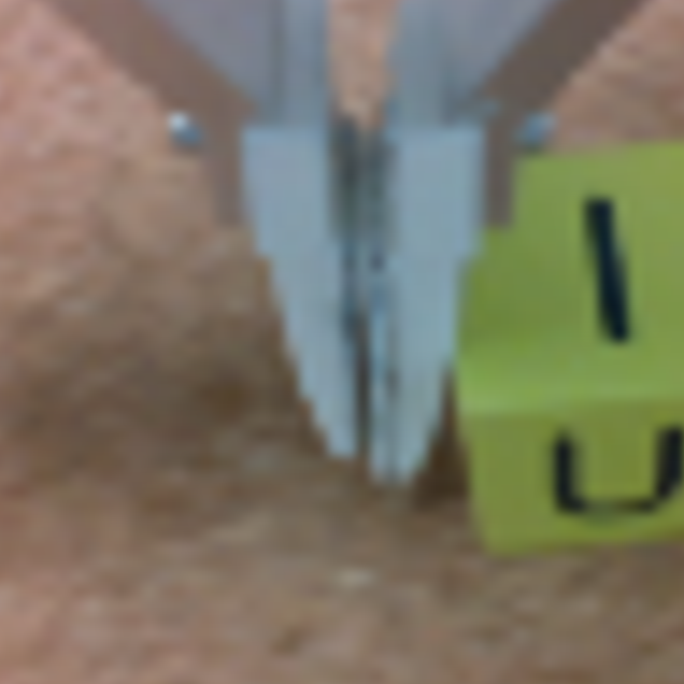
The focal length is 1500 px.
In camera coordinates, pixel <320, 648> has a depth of 7.2 in.
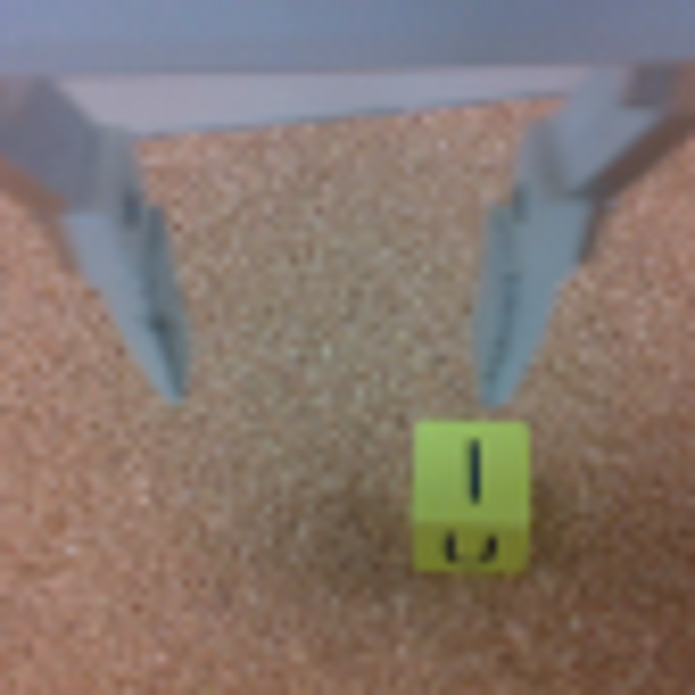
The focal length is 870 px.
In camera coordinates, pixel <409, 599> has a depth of 10.5 in.
